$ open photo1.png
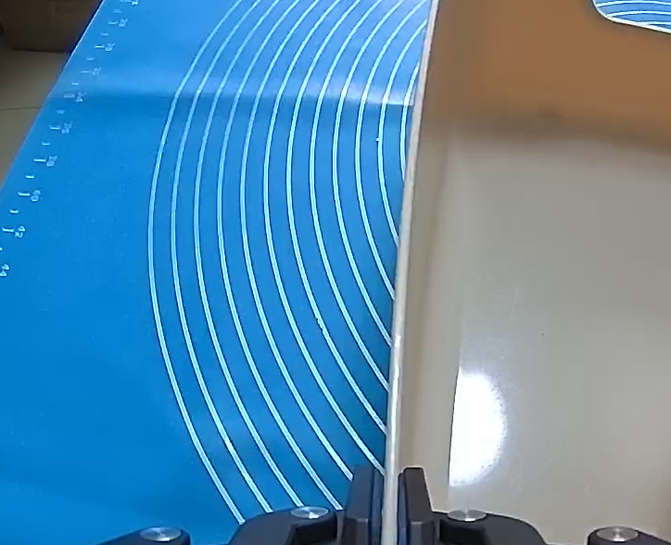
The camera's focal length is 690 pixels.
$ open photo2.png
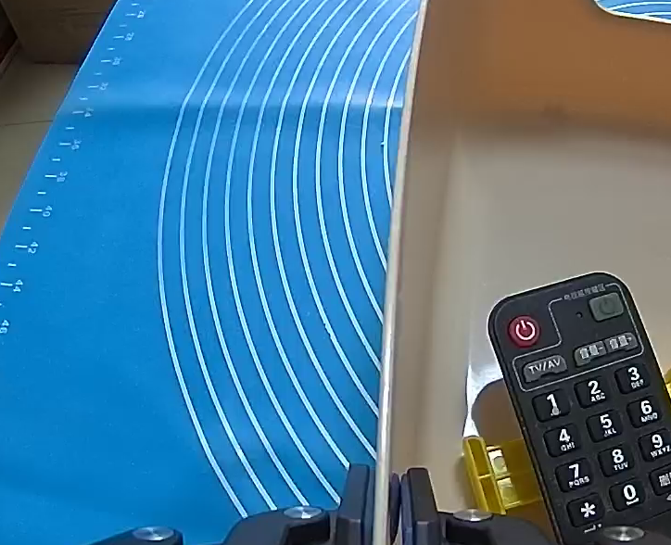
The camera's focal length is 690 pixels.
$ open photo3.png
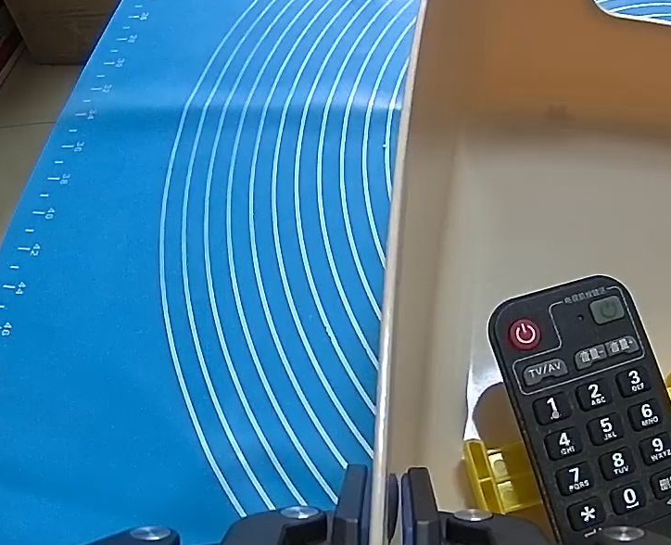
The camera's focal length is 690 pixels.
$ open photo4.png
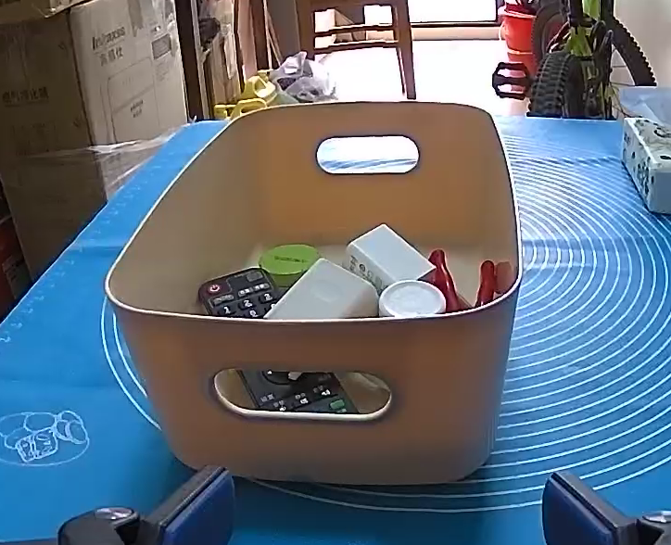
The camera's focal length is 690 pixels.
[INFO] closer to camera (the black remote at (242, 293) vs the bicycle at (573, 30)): the black remote
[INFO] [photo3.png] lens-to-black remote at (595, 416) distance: 19.2 centimetres
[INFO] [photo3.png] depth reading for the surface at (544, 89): 28.6 centimetres
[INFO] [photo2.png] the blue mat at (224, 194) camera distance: 30.0 centimetres
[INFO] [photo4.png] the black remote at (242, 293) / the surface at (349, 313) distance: 9.8 centimetres
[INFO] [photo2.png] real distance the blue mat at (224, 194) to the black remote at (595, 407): 18.1 centimetres
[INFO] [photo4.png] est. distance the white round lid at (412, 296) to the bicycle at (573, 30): 101.3 centimetres
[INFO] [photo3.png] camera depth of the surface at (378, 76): 33.0 centimetres
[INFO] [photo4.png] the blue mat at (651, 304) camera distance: 47.5 centimetres
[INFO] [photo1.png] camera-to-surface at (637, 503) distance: 21.4 centimetres
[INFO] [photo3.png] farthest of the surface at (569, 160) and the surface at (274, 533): the surface at (569, 160)
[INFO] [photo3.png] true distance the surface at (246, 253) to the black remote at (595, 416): 15.5 centimetres
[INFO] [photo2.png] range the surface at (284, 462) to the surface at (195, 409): 4.0 centimetres
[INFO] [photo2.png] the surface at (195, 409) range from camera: 25.0 centimetres
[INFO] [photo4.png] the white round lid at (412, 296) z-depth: 39.0 centimetres
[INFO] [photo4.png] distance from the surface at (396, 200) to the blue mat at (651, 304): 22.0 centimetres
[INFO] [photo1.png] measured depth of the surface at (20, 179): 30.4 centimetres
